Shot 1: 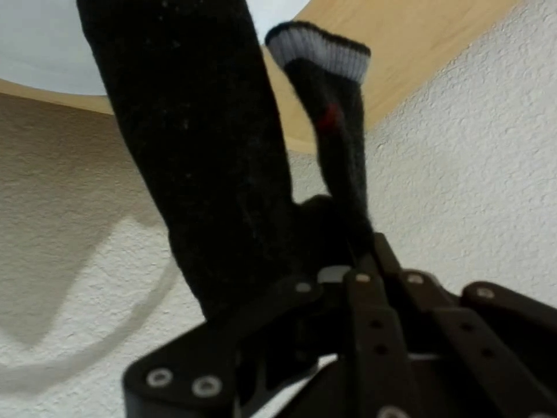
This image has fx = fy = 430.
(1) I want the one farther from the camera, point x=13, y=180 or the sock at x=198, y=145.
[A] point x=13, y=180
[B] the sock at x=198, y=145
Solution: A
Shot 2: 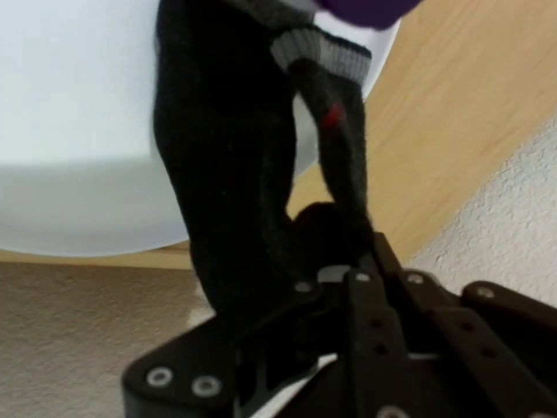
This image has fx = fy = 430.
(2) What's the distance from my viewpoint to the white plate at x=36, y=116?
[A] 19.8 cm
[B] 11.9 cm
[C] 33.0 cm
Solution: A
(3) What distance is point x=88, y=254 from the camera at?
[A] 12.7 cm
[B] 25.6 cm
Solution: B
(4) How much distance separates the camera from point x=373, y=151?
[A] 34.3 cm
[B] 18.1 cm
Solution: A
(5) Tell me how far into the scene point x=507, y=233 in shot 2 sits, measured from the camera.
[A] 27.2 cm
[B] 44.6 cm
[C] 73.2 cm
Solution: B
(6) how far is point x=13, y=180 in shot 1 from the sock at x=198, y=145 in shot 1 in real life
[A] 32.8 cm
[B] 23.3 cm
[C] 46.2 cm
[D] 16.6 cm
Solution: A
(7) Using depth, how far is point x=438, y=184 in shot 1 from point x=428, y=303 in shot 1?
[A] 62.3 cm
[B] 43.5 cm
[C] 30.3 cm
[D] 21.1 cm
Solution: B
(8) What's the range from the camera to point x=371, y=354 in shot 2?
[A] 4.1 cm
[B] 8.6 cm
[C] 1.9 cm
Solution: B
